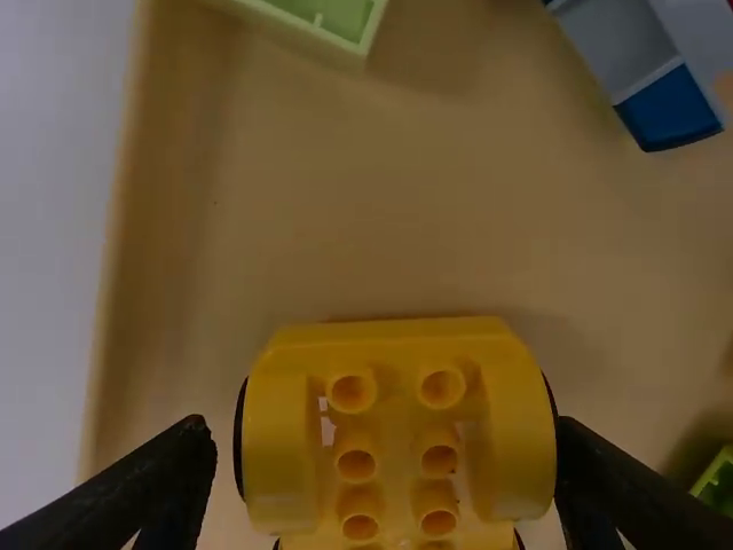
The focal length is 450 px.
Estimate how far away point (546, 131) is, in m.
0.092
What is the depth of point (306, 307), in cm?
10.2
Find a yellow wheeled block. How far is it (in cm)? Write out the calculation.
Location: (395, 429)
Endpoints: (241, 433), (554, 433)
Apparent span = 554 − 241 = 313 px
True span ≈ 5.6 cm
Depth = focal length × true span ÷ apparent span = 450 × 5.6 ÷ 313 = 8.1 cm
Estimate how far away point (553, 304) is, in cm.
10.4
